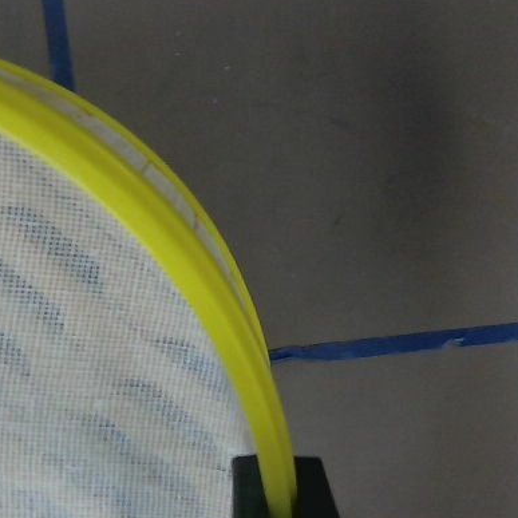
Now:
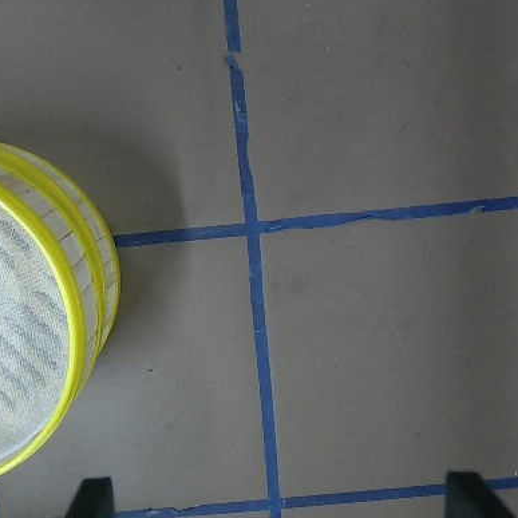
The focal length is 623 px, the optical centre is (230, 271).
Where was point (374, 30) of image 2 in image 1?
[287, 72]
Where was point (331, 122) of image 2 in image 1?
[225, 214]
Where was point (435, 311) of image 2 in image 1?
[393, 492]
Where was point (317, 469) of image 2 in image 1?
out of view
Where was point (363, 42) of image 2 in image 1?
[271, 91]
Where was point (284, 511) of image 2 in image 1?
out of view
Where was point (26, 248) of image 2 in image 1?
out of view
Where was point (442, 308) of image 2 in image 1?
[403, 488]
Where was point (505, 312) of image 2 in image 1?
[497, 492]
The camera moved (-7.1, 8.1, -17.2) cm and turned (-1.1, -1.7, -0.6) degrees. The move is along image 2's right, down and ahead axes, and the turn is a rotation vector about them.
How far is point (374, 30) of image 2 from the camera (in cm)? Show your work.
Same point in image 1: (287, 72)
Lens distortion: small
Corrected for the turn = (287, 72) rotated by (1.1, 1.7, 0.6) degrees = (308, 59)
Shift in x = 308 - 374 = -66 px
Pixels from centre = 308 - 230 = 78 px
Depth = (focal length * move right - pixels from centre * move ahead) / shift = (623 * (-7.1) - 78 * (-17.2)) / (-66) = (-4423.3 - (-1341.6)) / (-66) = -3081.7 / (-66) = 46.7 cm
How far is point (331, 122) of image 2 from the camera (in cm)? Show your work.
Same point in image 1: (225, 214)
Lens distortion: small
Corrected for the turn = (225, 214) rotated by (1.1, 1.7, 0.6) degrees = (244, 202)
Shift in x = 244 - 331 = -87 px
Pixels from centre = 244 - 230 = 14 px
Depth = (focal length * move right - pixels from centre * move ahead) / shift = (623 * (-7.1) - 14 * (-17.2)) / (-87) = (-4423.3 - (-240.8)) / (-87) = -4182.5 / (-87) = 48.1 cm
